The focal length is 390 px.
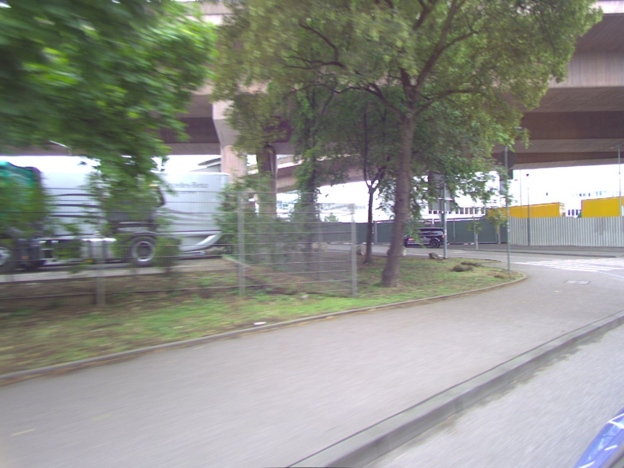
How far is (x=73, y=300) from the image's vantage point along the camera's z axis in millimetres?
6760

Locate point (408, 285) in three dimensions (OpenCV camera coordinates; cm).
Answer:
(266, 137, 1075)

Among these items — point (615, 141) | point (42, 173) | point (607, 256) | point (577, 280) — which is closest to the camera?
point (42, 173)

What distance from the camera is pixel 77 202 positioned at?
22.2 ft

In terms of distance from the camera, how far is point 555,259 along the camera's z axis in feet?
66.6

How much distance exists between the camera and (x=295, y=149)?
19512mm

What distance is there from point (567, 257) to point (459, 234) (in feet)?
54.9

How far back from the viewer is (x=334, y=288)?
27.0 feet

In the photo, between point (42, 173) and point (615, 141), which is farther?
point (615, 141)

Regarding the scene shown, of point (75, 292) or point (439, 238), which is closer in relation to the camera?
point (75, 292)

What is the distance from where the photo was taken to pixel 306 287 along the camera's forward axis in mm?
8056

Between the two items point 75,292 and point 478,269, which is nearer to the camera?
point 75,292

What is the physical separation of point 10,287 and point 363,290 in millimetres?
7237

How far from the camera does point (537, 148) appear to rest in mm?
42904

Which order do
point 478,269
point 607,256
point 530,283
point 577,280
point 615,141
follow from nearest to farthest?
point 530,283
point 577,280
point 478,269
point 607,256
point 615,141

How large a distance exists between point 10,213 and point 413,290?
8.28m

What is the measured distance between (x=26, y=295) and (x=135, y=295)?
1.71m

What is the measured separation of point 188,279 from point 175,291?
0.46 meters

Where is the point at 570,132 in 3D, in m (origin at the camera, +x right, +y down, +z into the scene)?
(25.45, -9.61, 38.08)

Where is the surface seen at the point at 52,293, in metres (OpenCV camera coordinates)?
(-4.49, 0.99, 6.68)

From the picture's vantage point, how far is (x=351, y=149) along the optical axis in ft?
60.7

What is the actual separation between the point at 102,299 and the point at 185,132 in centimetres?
326

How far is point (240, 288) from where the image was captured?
300 inches
